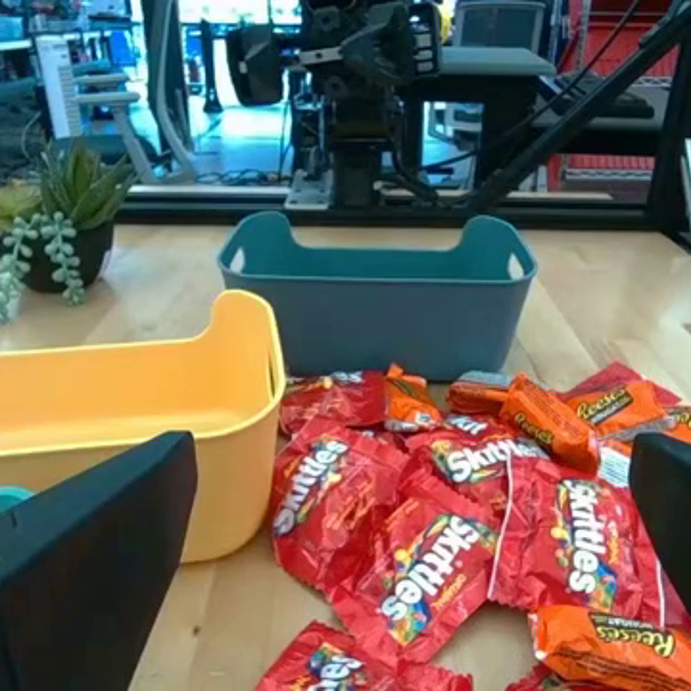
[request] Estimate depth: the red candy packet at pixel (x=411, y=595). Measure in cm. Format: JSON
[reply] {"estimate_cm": 25.2}
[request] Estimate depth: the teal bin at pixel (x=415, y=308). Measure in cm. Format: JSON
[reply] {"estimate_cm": 37.5}
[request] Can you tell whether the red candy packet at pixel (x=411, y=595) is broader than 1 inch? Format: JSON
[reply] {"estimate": true}
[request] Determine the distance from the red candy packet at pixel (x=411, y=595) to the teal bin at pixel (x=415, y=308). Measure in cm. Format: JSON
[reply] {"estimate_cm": 17.6}
